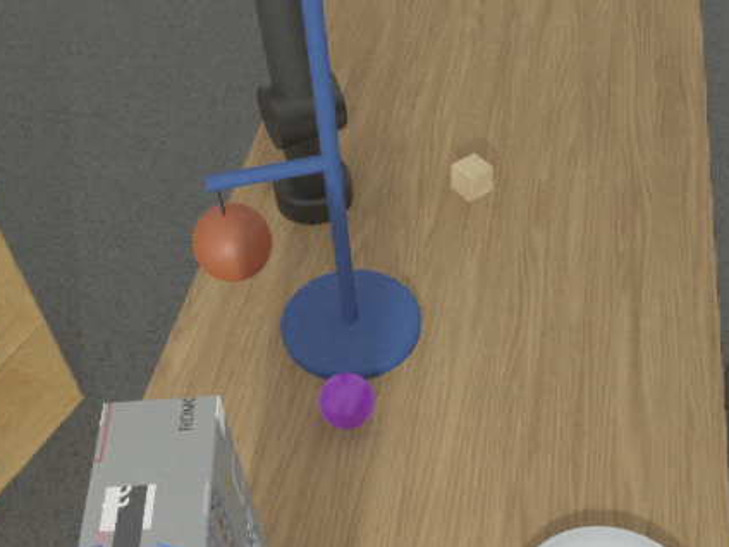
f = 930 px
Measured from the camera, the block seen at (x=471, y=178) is 38.7 in away.
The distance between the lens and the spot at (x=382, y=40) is 48.3 in.
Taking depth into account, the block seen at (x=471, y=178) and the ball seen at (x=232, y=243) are 12.9 in apart.
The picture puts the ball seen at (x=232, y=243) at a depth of 29.6 in.
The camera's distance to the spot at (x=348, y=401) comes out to 30.7 in.
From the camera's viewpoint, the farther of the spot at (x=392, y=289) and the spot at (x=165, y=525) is the spot at (x=392, y=289).
